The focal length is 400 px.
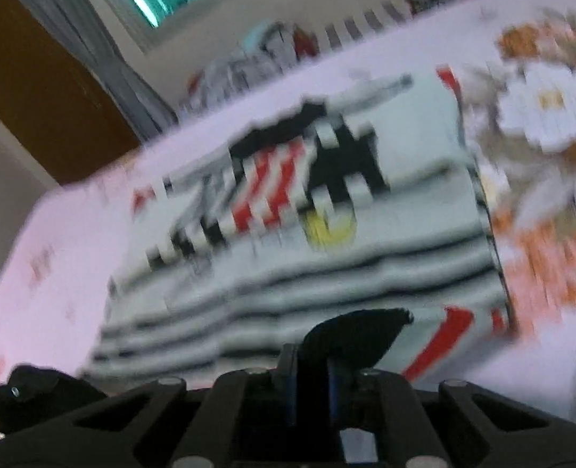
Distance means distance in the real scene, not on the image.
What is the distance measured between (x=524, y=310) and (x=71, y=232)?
2.638ft

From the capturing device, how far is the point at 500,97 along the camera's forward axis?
0.363 metres

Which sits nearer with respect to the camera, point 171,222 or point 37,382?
point 37,382

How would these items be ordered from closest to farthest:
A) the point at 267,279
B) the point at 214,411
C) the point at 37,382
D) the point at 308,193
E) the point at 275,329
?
the point at 214,411
the point at 37,382
the point at 275,329
the point at 267,279
the point at 308,193

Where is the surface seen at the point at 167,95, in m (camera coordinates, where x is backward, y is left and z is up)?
(-2.044, 0.674, 0.779)

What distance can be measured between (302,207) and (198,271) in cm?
13.6

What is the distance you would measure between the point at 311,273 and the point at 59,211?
0.796 m

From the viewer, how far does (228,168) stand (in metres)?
0.540

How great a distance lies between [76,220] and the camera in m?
0.765

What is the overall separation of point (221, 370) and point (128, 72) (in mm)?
2038

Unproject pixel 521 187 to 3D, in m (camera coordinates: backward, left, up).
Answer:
(-0.278, -0.188, 0.041)

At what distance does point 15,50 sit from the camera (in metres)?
1.714

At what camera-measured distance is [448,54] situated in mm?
470

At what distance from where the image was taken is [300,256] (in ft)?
1.152

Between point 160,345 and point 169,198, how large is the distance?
0.261 metres

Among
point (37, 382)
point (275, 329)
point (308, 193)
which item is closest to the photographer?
point (37, 382)

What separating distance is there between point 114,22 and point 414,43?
1.875 meters

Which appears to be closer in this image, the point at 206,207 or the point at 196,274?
the point at 196,274

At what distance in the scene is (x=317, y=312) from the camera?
29.9cm

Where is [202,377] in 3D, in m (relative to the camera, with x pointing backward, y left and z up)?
(-0.314, 0.074, -0.121)

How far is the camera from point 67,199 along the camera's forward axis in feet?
2.904

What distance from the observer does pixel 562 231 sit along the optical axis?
23.4 centimetres
